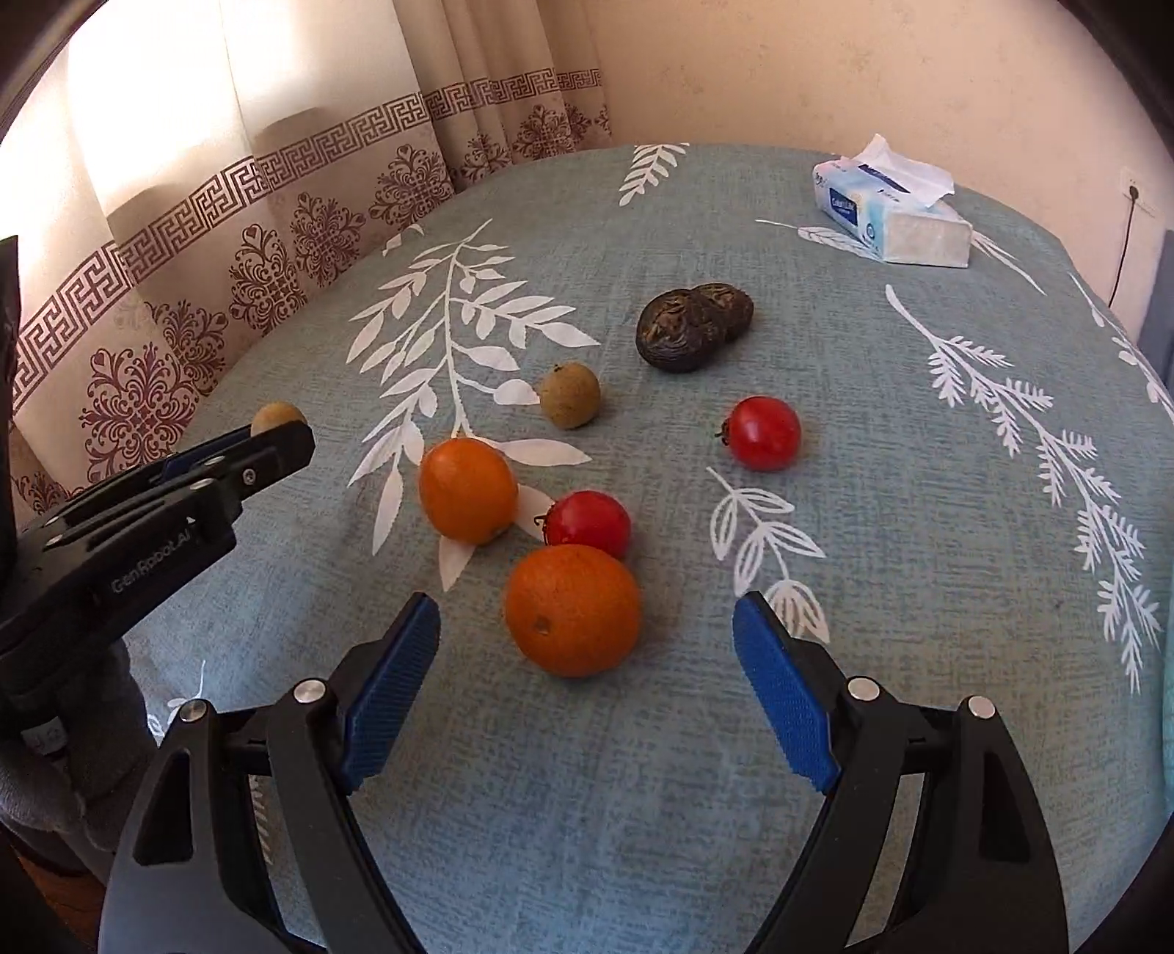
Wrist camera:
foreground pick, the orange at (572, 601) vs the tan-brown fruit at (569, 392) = the orange
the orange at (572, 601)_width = 4 cm
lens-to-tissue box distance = 23 cm
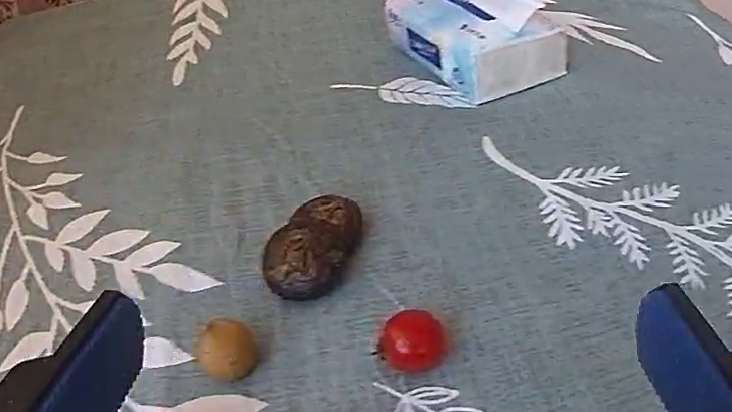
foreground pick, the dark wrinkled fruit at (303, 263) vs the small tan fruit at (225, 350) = the small tan fruit
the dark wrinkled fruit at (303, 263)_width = 4 cm
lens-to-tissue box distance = 43 cm
